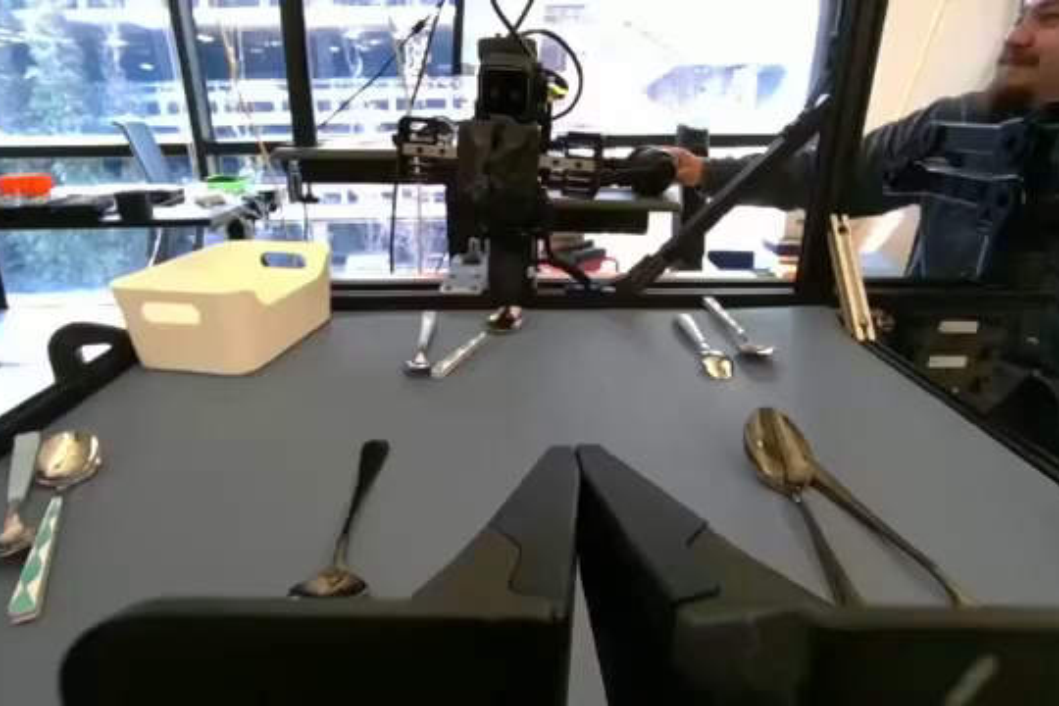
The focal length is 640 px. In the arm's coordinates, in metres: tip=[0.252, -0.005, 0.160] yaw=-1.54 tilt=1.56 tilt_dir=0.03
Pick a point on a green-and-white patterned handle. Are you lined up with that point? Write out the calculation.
Green-and-white patterned handle: at (32, 581)
Where the gripper would land, going straight down: below the picture
Gap right in the picture ≈ -0.254 m
Gap up in the picture ≈ 0.166 m
Picture right, in the arm's axes = (cos(yaw), sin(yaw)) = (cos(-1.54), sin(-1.54)) = (0.031, -1.000)
Picture up, in the arm's axes = (-sin(yaw), cos(yaw)) = (1.000, 0.031)
Move = gap right · picture right + gap up · picture up = -0.254 · (0.031, -1.000) + 0.166 · (1.000, 0.031) = (0.158, 0.259) m
Target = tip + move = (0.252, -0.005) + (0.158, 0.259) = (0.410, 0.254) m
Distance to move = √(0.158² + 0.259²) = 0.303 m
Lined up (within 0.02 m)? 0.303 ≥ 0.02, so no
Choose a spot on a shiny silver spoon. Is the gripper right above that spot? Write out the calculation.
Shiny silver spoon: at (330, 581)
Where the gripper would land, going straight down: below the picture
Gap right in the picture ≈ -0.100 m
Gap up in the picture ≈ 0.166 m
Picture right, in the arm's axes = (cos(yaw), sin(yaw)) = (cos(-1.54), sin(-1.54)) = (0.031, -1.000)
Picture up, in the arm's axes = (-sin(yaw), cos(yaw)) = (1.000, 0.031)
Move = gap right · picture right + gap up · picture up = -0.100 · (0.031, -1.000) + 0.166 · (1.000, 0.031) = (0.163, 0.105) m
Target = tip + move = (0.252, -0.005) + (0.163, 0.105) = (0.415, 0.100) m
Distance to move = √(0.163² + 0.105²) = 0.194 m
Lined up (within 0.02 m)? 0.194 ≥ 0.02, so no
